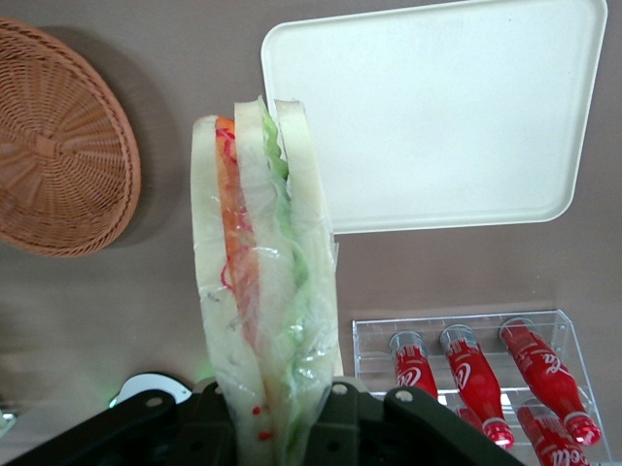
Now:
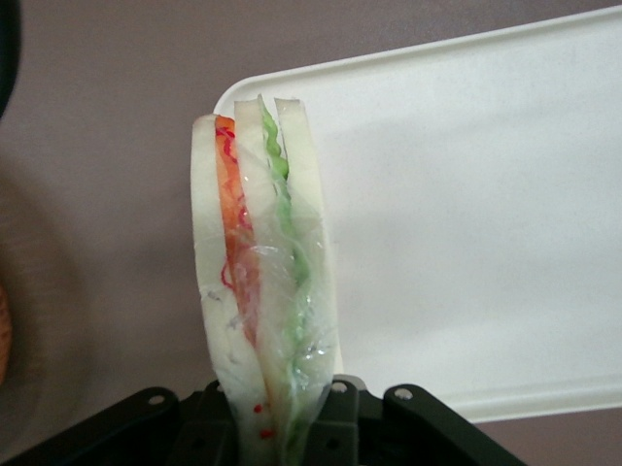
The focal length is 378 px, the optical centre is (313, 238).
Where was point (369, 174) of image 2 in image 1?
[347, 83]
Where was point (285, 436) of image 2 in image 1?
on the gripper
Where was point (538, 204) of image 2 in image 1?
[438, 108]
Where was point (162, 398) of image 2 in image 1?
on the gripper
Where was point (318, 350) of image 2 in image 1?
moved
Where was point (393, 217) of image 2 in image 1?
[358, 110]
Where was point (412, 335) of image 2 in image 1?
[364, 179]
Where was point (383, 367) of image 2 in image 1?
[346, 197]
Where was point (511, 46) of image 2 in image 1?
[430, 15]
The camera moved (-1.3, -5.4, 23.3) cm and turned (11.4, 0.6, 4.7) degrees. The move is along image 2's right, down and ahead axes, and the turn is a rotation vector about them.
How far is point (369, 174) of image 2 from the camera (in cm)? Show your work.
Same point in image 1: (347, 83)
Lens distortion: small
Corrected for the turn = (347, 83) rotated by (-11.4, -0.6, -4.7) degrees = (332, 163)
Shift in x = 332 - 369 = -37 px
Pixels from centre = 332 - 313 = 19 px
Depth = (focal length * move right - pixels from centre * move ahead) / shift = (378 * (-1.3) - 19 * 23.3) / (-37) = (-491.4 - 442.7) / (-37) = -934.1 / (-37) = 25.2 cm
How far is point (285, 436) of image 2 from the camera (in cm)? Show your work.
Same point in image 1: it moves with the camera, so can't triangulate
Depth by eye: about 9.2 cm
